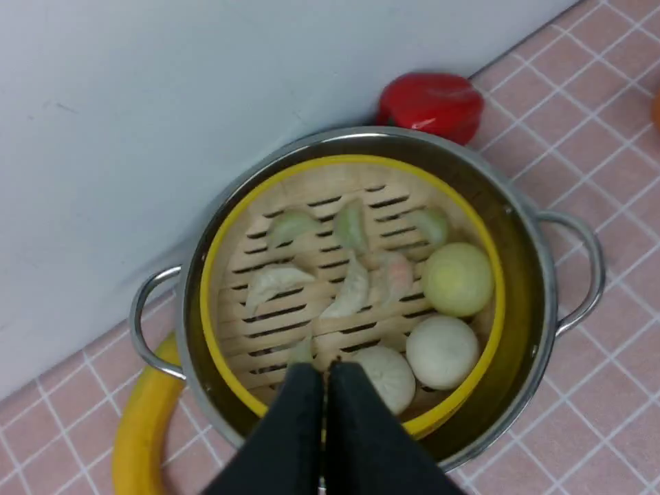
(1) Of pixel (95, 337) and pixel (205, 372), which has the smaller depth? Reply in plain English.
Solution: It looks like pixel (205, 372) is nearer.
(2) I'd like the distance from the camera to pixel (167, 188). Reply in plain English.
Solution: It's about 42.9 cm away.
(3) which one is more distant pixel (48, 422) or pixel (50, 19)
Reply in plain English.
Solution: That's pixel (48, 422).
(4) Tell me how far it is between pixel (205, 372) and pixel (208, 192). Reply in plain English.
Solution: Straight line: 13.3 cm.
(5) Give me the depth of pixel (208, 255). Reply in plain English.
Solution: 44.3 cm from the camera.
(6) How far into the scene is pixel (208, 192), counting from the camera? Reply in plain English.
Solution: 46.4 cm from the camera.
(7) Distance from pixel (50, 19) to pixel (48, 422)? Reply in plain English.
Solution: Best guess: 35.7 cm.
(8) Please determine how far apart pixel (167, 188) and pixel (208, 255) are. Reply in plain English.
Solution: roughly 5.5 cm
